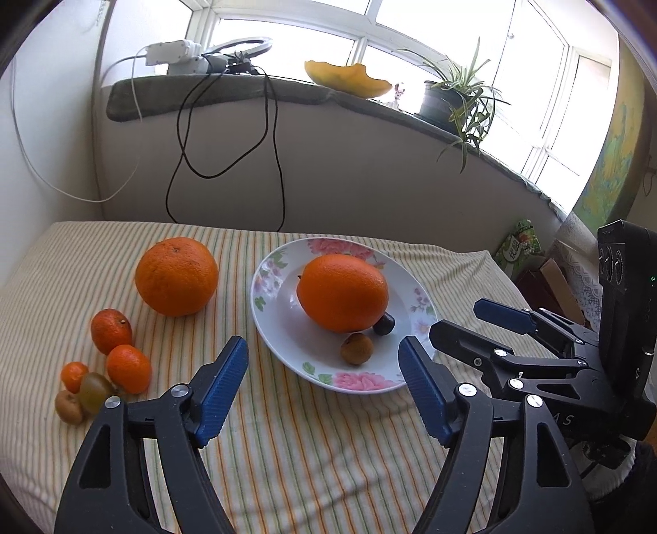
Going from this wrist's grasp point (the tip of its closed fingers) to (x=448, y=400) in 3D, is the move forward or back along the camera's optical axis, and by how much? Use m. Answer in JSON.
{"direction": "back", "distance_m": 0.067}

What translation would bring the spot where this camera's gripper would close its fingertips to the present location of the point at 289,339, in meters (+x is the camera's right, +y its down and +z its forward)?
(-0.025, 0.016, 0.056)

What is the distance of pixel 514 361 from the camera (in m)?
0.09

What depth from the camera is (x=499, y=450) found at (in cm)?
15.0

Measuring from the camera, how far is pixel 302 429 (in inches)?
5.97

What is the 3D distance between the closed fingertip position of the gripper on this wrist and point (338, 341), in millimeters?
85

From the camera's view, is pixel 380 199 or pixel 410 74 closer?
pixel 380 199

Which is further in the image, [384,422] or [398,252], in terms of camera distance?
[398,252]

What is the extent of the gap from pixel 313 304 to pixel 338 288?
2.5cm

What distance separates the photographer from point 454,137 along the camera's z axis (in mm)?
444

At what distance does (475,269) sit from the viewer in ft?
1.22

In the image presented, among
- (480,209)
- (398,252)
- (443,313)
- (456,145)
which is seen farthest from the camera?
(480,209)

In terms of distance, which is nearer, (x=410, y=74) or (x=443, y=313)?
(x=443, y=313)

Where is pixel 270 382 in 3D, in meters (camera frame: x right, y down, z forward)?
(-0.039, 0.082, 0.174)

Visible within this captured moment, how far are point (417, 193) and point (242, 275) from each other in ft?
1.48

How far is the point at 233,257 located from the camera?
263mm

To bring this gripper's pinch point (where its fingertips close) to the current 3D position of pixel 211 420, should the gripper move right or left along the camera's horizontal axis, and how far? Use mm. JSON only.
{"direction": "left", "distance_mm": 37}

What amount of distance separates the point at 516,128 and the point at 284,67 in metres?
1.52

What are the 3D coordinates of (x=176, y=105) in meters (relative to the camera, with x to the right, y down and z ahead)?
(-0.245, -0.279, 0.298)

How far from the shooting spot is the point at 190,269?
172 millimetres

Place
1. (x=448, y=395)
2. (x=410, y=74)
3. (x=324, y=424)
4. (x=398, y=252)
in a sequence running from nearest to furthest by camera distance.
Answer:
(x=448, y=395), (x=324, y=424), (x=398, y=252), (x=410, y=74)

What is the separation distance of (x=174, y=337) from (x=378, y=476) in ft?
0.62

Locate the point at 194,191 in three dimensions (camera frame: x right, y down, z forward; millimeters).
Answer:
(-246, -156, 419)

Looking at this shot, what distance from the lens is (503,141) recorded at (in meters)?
1.21

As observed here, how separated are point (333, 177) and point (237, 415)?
1.437 ft

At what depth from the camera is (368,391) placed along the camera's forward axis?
0.507 ft

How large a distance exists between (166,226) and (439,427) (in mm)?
330
